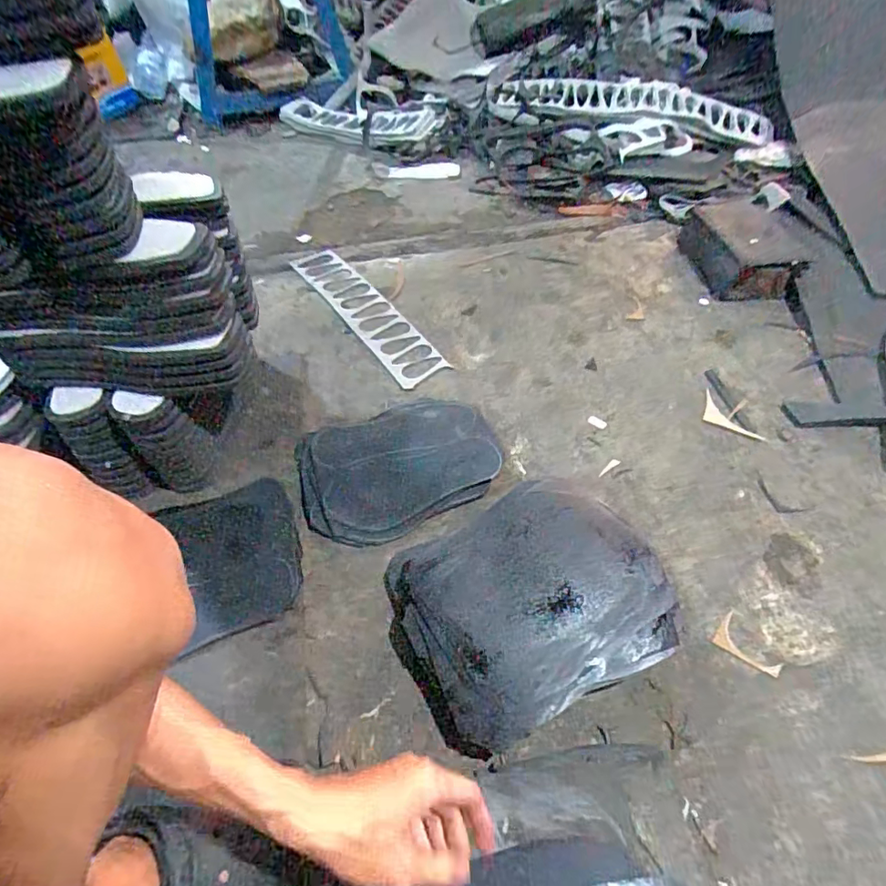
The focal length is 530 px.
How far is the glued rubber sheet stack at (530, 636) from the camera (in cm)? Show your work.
Endpoints: (411, 677), (646, 543)
Real size ≈ 30.2 cm
Apparent size = sqrt((646 - 411)^2 + (677 - 543)^2) = 271 px
Depth = focal length * real size / apparent size = 530 * 30.2 / 271 = 59.1 cm
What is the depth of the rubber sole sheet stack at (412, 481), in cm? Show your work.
Endpoints: (302, 501), (499, 443)
Real size ≈ 28.4 cm
Apparent size = sqrt((499 - 302)^2 + (501 - 443)^2) = 205 px
Depth = focal length * real size / apparent size = 530 * 28.4 / 205 = 73.4 cm
